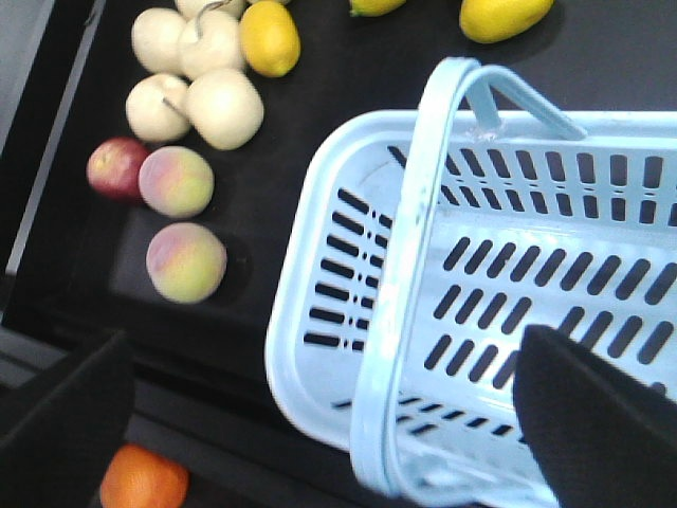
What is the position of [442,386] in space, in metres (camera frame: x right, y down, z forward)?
(0.089, 0.121, 0.409)

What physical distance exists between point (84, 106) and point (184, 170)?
209mm

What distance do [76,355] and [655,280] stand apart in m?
0.376

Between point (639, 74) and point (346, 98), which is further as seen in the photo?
point (346, 98)

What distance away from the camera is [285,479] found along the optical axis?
38.6cm

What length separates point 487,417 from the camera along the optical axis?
1.245 feet

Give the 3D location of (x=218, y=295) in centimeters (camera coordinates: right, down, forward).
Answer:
(-11.5, 6.7, 54.7)

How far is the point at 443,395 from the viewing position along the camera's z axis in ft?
1.329

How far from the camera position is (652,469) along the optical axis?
7.6cm

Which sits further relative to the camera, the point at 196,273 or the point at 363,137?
the point at 196,273

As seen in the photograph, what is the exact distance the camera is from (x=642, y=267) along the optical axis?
14.36 inches

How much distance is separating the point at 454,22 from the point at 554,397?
1.518 feet

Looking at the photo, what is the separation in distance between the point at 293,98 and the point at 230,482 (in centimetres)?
37.5

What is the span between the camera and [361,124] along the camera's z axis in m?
0.332

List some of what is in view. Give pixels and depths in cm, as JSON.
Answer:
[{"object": "orange", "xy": [144, 476], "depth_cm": 46.0}]

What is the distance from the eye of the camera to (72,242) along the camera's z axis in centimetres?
66.1

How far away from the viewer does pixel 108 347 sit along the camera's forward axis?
0.331 feet

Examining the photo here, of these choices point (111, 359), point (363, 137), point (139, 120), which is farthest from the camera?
point (139, 120)
